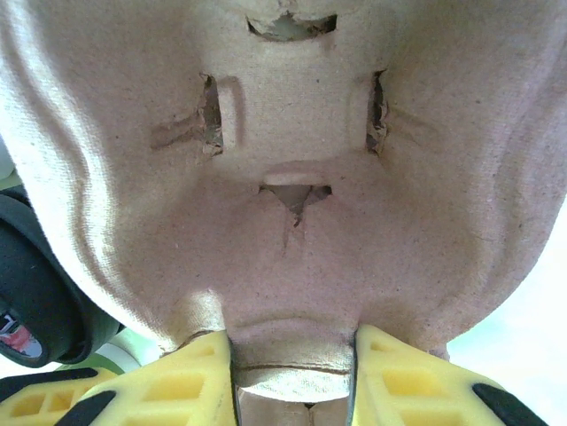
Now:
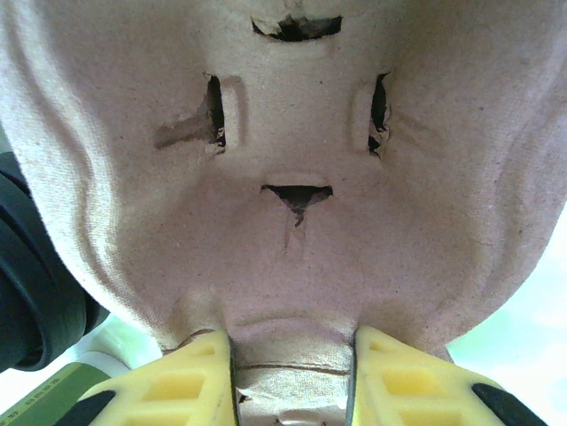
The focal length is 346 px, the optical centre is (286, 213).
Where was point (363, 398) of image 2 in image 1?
on the gripper
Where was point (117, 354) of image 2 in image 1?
[128, 348]
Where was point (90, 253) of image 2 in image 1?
moved
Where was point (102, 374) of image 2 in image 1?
[114, 365]
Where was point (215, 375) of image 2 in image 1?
on the gripper
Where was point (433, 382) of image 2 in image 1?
on the gripper
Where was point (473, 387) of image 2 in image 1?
on the gripper
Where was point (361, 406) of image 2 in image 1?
on the gripper
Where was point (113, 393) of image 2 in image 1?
on the gripper
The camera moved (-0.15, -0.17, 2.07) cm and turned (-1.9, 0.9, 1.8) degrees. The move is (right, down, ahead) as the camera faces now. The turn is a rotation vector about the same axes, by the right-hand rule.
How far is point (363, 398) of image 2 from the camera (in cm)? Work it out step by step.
Same point in image 1: it moves with the camera, so can't triangulate
Estimated depth: about 6.3 cm
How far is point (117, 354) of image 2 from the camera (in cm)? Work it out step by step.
Same point in image 1: (128, 348)
Lens distortion: small
Corrected for the turn = (128, 348) rotated by (1.9, -0.9, -1.8) degrees = (128, 341)
Parallax in y = 341 - 354 = -13 px
Pixels from centre = 341 - 213 = 128 px
Depth = (focal length * move down - pixels from centre * move ahead) / parallax = (346 * (-0.17) - 128 * 2.07) / (-13) = (-58.82 - 264.96) / (-13) = -323.78 / (-13) = 24.9 cm
